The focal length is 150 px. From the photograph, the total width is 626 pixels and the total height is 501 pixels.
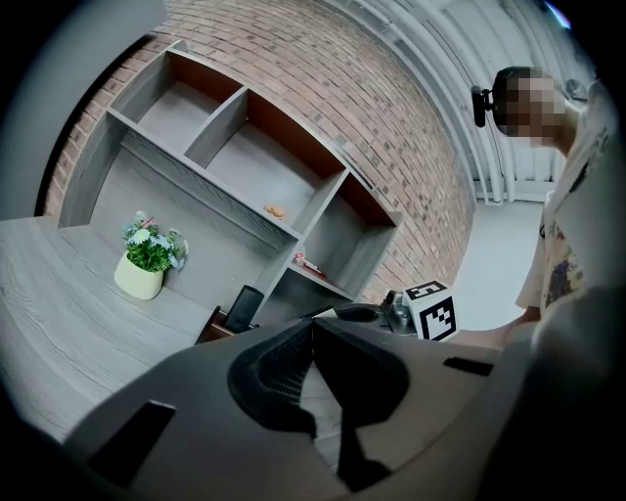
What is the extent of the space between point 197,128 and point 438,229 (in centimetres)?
130.3

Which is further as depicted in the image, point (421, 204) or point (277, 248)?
point (421, 204)

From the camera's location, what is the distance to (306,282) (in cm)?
50.1

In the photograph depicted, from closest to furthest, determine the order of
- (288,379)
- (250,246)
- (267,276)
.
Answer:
1. (288,379)
2. (267,276)
3. (250,246)

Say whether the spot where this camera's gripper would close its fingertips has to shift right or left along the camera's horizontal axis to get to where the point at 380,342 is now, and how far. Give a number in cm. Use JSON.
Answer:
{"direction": "right", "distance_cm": 2.3}

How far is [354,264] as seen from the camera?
0.508 meters

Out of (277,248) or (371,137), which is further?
(371,137)

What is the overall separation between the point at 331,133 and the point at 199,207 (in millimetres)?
486

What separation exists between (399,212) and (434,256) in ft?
2.291

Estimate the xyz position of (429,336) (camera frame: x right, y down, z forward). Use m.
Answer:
(0.141, 0.106, 0.132)

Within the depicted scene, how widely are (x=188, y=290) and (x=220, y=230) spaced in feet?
0.688

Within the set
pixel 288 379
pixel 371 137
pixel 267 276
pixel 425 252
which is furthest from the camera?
pixel 425 252

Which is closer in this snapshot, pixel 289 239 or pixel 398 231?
pixel 289 239

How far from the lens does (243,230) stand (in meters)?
0.391

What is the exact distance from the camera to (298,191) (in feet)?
1.415

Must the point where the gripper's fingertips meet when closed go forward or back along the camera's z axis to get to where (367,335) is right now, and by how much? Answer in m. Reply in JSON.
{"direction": "back", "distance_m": 0.043}

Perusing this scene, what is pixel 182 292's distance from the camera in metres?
0.350

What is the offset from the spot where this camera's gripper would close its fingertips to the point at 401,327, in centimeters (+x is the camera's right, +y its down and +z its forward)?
(10.2, 4.4, 4.2)

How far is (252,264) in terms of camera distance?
420 millimetres

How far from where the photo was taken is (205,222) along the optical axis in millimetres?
349

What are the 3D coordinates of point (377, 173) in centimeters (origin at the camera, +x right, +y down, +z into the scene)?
(27.0, -30.5, 54.3)

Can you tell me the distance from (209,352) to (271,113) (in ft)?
1.392

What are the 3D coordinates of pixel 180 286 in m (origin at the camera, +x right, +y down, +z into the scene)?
(-0.387, 0.115, 0.346)

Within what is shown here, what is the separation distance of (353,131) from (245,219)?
1.674 feet

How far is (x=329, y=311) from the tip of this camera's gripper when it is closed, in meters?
0.096

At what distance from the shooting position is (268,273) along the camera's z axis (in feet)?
1.230

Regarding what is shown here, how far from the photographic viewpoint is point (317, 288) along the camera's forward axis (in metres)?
0.520
